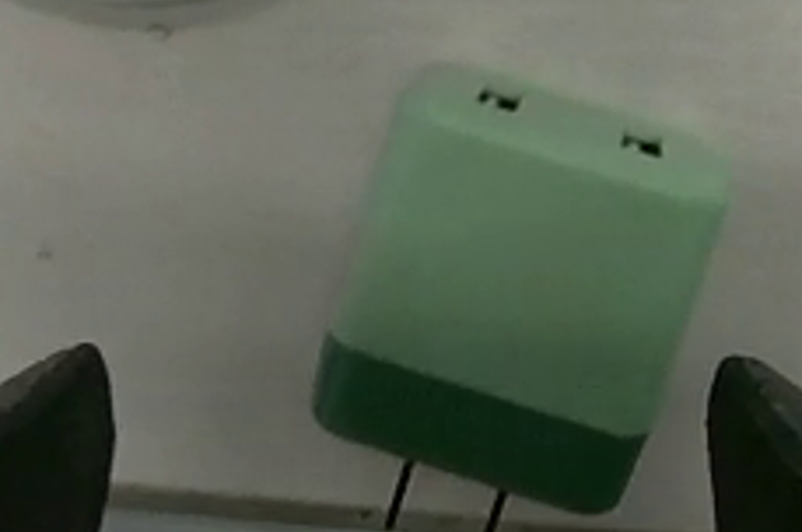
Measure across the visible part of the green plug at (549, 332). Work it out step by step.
Real size: about 3.9 cm
Endpoints: (349, 271), (670, 370)
Size in the image = sqrt((670 - 349)^2 + (370 - 271)^2) = 336 px
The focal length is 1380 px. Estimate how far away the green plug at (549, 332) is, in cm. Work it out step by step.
Depth = focal length * real size / size in the image = 1380 * 3.9 / 336 = 16.0 cm
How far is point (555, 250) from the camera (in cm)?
15.8
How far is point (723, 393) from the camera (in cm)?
14.5
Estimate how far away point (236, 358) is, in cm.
19.8
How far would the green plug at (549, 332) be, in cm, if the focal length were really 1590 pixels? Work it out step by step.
Depth = focal length * real size / size in the image = 1590 * 3.9 / 336 = 18.5 cm
